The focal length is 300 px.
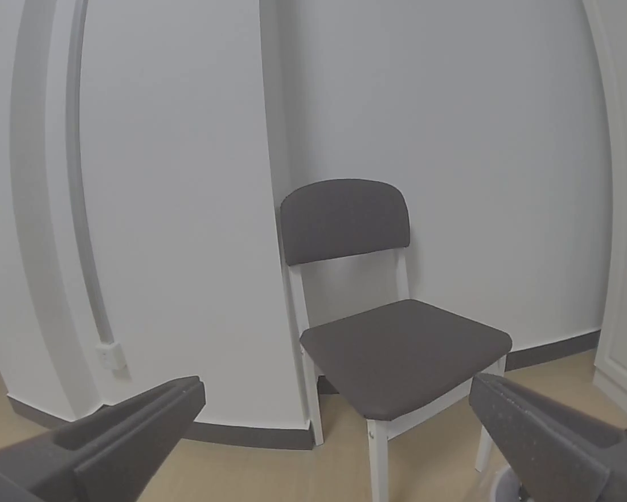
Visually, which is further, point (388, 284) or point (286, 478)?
point (388, 284)

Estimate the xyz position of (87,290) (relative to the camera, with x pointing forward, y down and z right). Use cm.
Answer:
(80.8, 13.3, -71.6)

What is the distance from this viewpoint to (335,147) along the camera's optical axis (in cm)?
93.1

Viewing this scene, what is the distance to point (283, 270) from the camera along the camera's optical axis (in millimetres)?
743

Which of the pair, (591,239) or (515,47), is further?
(591,239)

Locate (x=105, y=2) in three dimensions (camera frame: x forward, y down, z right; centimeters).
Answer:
(63.6, -77.2, -68.6)

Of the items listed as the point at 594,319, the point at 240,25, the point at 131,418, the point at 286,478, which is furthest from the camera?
the point at 594,319

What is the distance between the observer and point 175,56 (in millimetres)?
652

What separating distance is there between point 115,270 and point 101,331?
0.23m

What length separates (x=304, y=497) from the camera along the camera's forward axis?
661mm

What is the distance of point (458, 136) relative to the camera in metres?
0.88

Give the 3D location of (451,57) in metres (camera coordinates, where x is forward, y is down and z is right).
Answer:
(0.818, -0.661, 0.467)

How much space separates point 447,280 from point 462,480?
25.17 inches

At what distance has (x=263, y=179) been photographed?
0.69 m

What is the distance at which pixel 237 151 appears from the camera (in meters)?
0.69

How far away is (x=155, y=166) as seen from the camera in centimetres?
71.9

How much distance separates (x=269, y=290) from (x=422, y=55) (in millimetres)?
901

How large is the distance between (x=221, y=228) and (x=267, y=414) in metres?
0.57

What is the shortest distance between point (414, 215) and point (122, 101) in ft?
3.18

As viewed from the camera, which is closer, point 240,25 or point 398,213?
point 240,25

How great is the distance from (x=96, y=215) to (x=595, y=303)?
74.82 inches

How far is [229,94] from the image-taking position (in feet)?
2.16

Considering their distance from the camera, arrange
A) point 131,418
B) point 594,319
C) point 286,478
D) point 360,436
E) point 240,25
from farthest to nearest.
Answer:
1. point 594,319
2. point 360,436
3. point 286,478
4. point 240,25
5. point 131,418
